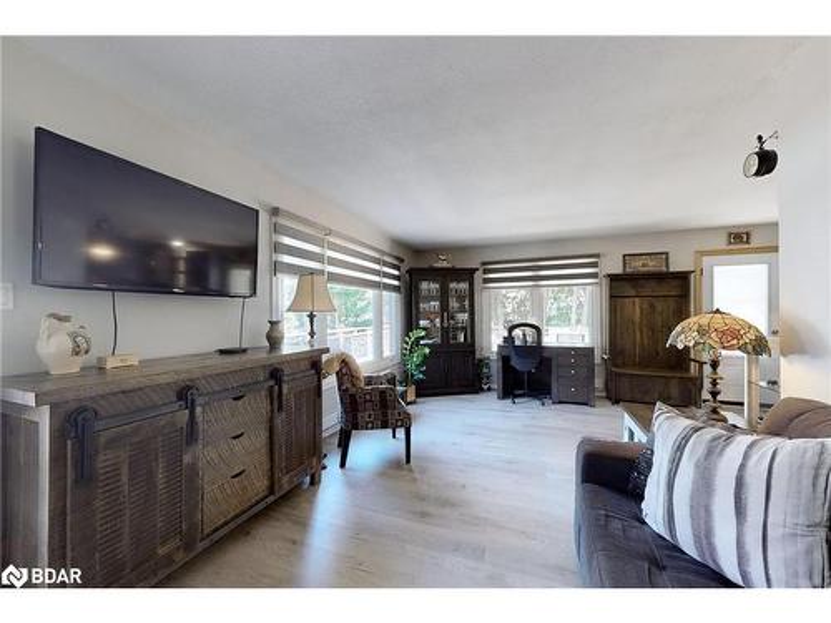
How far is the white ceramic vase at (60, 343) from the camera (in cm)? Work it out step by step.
Edge pixels: (61, 312), (61, 374)
Physical size ≈ 23.2 cm
Size in pixels = 374 - 312 = 62 px
Focal length ≈ 350 px
Depth = focal length × physical size / size in pixels = 350 × 23.2 / 62 = 131.0 cm
